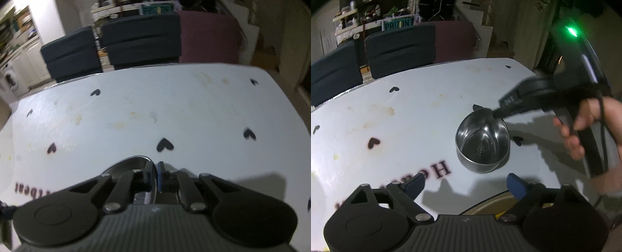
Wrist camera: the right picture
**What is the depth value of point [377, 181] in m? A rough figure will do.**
0.19 metres

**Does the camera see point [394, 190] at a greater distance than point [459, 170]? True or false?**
false

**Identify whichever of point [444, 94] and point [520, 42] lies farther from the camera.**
point [520, 42]

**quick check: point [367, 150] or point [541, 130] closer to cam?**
point [367, 150]

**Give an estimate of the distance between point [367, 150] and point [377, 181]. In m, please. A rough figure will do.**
0.07 metres

